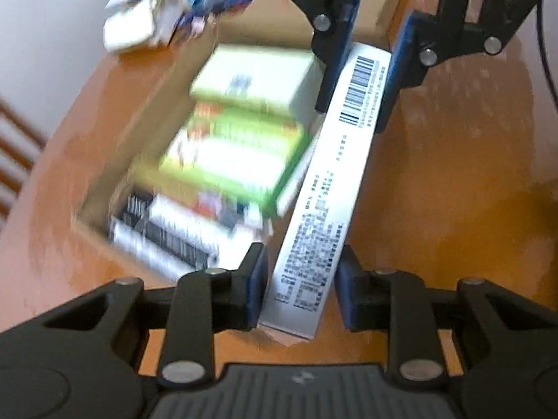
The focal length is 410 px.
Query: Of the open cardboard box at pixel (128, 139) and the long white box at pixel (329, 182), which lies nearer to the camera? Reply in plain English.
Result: The long white box is nearer.
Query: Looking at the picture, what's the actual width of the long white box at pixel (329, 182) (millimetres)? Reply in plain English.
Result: 20 mm wide.
